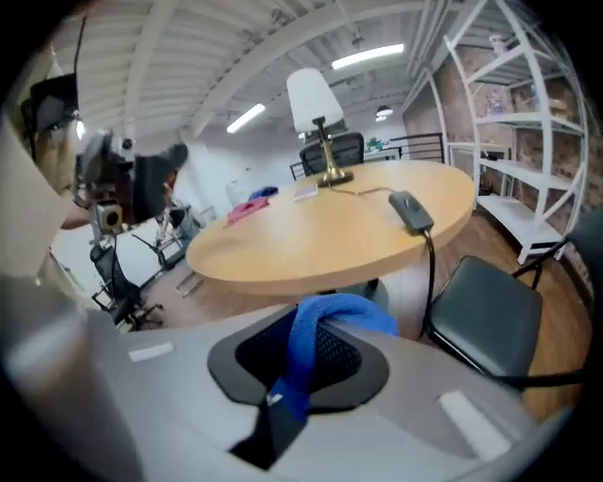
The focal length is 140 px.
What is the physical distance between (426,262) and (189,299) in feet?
7.483

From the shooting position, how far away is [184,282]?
1.592 meters

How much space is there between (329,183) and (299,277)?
35.6cm

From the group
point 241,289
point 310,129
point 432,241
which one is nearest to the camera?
point 432,241

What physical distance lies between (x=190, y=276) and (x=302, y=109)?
230.4 centimetres

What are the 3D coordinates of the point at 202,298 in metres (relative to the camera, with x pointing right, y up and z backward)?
(-1.047, -0.650, -1.241)

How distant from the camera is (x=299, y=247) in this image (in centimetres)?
17.2

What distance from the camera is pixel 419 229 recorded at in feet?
0.377

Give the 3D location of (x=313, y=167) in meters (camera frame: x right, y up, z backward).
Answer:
(0.092, 0.590, -1.130)

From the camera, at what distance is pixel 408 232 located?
5.11 inches

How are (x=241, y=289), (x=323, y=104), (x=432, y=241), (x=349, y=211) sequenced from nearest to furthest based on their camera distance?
(x=432, y=241), (x=241, y=289), (x=349, y=211), (x=323, y=104)

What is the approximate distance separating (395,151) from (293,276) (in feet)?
7.147

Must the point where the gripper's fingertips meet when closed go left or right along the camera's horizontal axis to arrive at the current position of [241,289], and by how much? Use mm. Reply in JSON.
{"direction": "left", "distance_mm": 64}

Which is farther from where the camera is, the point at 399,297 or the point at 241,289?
the point at 399,297

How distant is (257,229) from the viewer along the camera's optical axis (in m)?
0.282

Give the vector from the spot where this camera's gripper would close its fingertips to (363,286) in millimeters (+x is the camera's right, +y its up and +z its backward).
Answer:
(425, -290, -799)

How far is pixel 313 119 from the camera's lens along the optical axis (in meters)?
0.363

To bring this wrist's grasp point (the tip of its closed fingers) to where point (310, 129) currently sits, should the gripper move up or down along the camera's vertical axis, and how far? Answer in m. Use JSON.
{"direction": "up", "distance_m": 0.419}

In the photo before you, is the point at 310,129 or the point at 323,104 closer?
the point at 323,104

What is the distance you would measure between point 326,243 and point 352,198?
15.9 cm

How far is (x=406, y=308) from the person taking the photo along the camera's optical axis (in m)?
0.670

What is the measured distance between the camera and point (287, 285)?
0.134m

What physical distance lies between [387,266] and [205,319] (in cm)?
143.6

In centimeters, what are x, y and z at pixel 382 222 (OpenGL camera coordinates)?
(9.9, 1.8, -16.2)

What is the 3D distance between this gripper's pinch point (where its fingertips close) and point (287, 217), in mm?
202

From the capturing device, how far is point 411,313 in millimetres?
631
